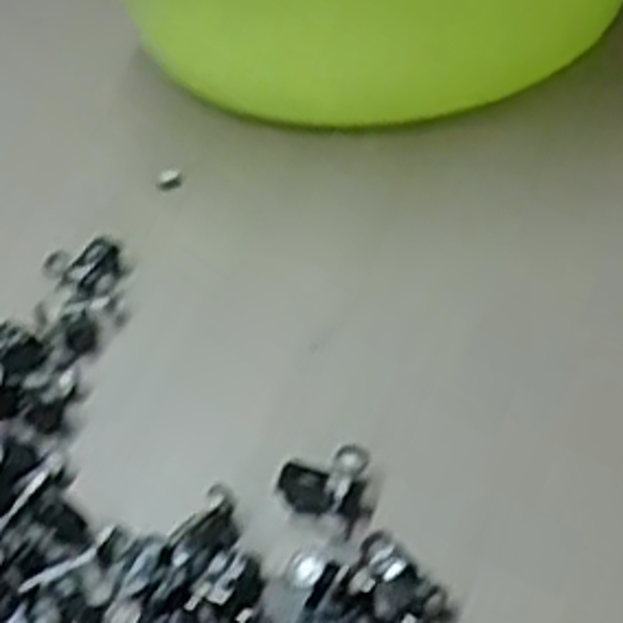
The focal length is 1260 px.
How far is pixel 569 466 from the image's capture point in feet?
2.363

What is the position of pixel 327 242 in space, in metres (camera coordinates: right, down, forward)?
(0.009, -0.036, 0.660)

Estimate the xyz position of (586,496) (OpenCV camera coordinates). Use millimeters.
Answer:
(160, 108, 729)

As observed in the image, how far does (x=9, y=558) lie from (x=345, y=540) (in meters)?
0.104

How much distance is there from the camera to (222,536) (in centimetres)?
39.0

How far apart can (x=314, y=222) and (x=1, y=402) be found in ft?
0.787

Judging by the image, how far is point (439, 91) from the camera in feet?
1.902

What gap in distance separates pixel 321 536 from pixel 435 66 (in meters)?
0.247

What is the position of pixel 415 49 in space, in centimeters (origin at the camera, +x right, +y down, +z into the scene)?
(4.6, -11.5, 54.9)

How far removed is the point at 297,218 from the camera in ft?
2.140

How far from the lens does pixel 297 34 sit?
21.77 inches

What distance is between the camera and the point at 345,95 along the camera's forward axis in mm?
587

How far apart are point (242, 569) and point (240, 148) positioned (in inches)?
11.57

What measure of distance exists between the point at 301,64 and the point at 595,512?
0.328 metres

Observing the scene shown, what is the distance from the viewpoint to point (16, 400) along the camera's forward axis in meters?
0.458

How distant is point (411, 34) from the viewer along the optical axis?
21.28 inches

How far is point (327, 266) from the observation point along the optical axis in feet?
2.195
